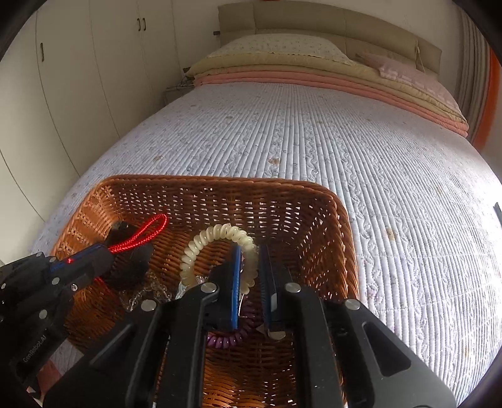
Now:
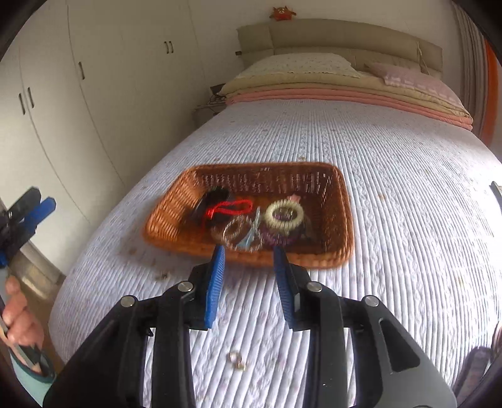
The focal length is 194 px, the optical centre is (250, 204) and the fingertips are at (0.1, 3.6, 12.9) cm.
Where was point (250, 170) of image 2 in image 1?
[182, 189]
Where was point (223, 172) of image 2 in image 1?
[144, 191]
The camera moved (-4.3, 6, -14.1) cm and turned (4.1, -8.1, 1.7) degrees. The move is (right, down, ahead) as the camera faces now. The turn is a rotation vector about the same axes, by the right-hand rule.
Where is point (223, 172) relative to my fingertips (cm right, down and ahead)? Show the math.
Match in image 1: (144, 191)
Lens distortion: too large to triangulate
Estimated depth ≈ 35.4 cm
Right of the camera = (x − centre x) × depth / focal length = (223 − 250) × 35.4 / 194 = -4.9 cm
Down from the camera = (y − centre y) × depth / focal length = (172 − 204) × 35.4 / 194 = -5.8 cm
Offset = (right, down, depth) − fingertips = (-4.9, -5.8, 35.4) − (0.1, 3.6, 12.9) = (-5.0, -9.4, 22.5) cm
Between the fingers? no
